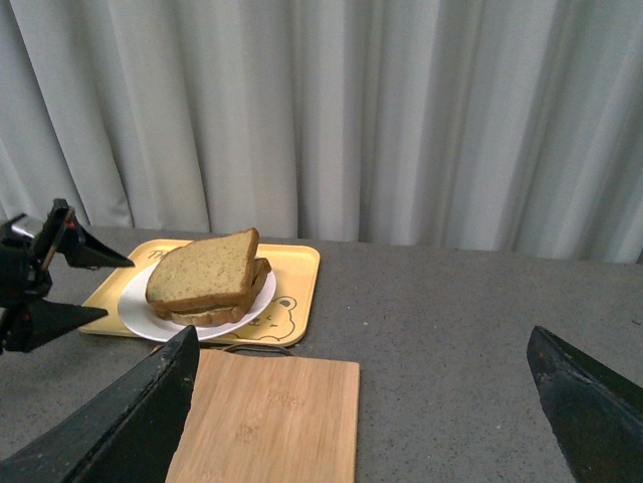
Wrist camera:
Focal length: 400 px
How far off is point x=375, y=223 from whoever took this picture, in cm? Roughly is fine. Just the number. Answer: 73
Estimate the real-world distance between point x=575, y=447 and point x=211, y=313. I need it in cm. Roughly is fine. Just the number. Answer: 45
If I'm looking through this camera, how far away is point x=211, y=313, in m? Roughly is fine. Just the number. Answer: 0.49
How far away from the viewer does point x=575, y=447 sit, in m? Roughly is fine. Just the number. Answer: 0.08
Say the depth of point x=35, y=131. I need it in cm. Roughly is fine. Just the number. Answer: 67
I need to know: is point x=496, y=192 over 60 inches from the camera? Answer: No
